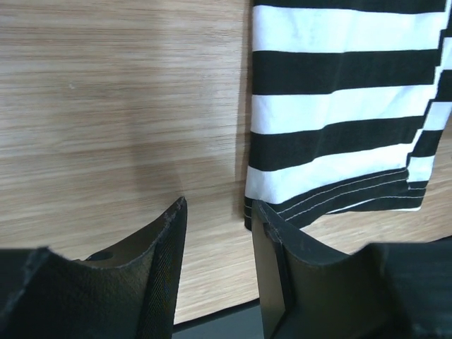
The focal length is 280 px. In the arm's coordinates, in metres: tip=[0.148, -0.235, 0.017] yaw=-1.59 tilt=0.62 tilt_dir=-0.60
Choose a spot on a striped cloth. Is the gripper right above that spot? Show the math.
Striped cloth: at (352, 74)
Spot straight below the gripper: (214, 197)
Offset right in the image ≈ 0.076 m
Offset up in the image ≈ 0.066 m
Image right, in the arm's axes = (cos(yaw), sin(yaw)) = (cos(-1.59), sin(-1.59)) = (-0.019, -1.000)
Image up, in the arm's axes = (-sin(yaw), cos(yaw)) = (1.000, -0.019)
Move = offset right × image right + offset up × image up = 0.076 × (-0.019, -1.000) + 0.066 × (1.000, -0.019) = (0.065, -0.077) m
Goal = tip + move = (0.148, -0.235) + (0.065, -0.077) = (0.213, -0.312) m
Length of the move = √(0.065² + (-0.077)²) = 0.101 m
Lined up (within 0.02 m)? 0.101 ≥ 0.02, so no
